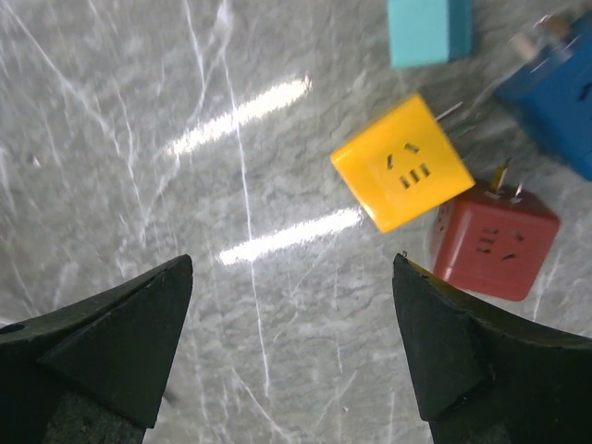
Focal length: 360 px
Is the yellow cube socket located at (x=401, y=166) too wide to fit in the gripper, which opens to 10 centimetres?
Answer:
No.
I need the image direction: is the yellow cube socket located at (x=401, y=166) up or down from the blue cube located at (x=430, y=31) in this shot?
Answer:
Down.
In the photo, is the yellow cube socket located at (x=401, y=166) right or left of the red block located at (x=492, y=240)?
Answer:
Left.
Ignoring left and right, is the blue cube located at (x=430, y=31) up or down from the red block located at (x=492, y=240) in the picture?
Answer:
Up.
